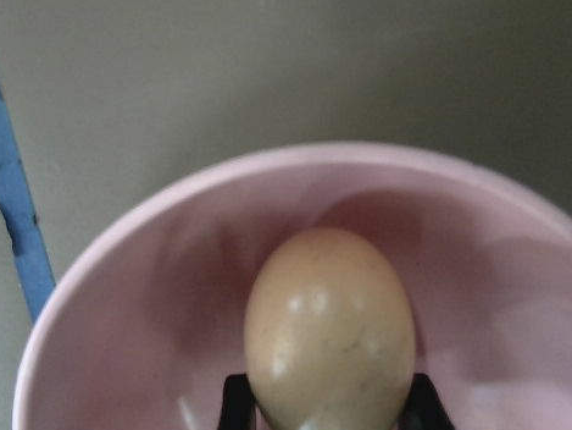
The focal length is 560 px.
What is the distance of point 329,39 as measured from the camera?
5.74 inches

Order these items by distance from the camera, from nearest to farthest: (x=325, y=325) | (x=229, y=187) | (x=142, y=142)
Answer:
(x=229, y=187)
(x=325, y=325)
(x=142, y=142)

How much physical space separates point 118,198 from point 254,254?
42 millimetres

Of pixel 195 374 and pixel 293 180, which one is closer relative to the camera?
pixel 293 180

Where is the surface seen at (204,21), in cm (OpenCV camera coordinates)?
(-2.1, -5.0, 14.6)

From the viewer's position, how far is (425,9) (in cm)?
14.3

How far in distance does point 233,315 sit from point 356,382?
0.04 meters

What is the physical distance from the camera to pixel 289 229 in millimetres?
148

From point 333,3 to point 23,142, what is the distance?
9.3 centimetres

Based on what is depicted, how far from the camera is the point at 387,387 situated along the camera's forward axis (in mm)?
135

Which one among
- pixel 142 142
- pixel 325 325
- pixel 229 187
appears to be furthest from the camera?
pixel 142 142

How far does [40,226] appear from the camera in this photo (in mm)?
163

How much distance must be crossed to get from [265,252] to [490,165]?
6.6 cm

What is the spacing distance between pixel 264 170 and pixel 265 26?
6.1 cm

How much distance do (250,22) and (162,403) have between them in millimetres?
106

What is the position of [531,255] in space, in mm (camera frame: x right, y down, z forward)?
(53, 9, 121)

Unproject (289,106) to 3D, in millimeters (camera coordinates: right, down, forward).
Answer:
(1, -29, 150)

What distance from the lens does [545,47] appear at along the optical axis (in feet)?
0.47

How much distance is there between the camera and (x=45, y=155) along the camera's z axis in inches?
6.18

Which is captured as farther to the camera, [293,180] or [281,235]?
[281,235]

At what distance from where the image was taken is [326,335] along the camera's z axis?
13.1 cm

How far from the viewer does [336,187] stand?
128 millimetres

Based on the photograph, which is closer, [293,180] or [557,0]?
[293,180]
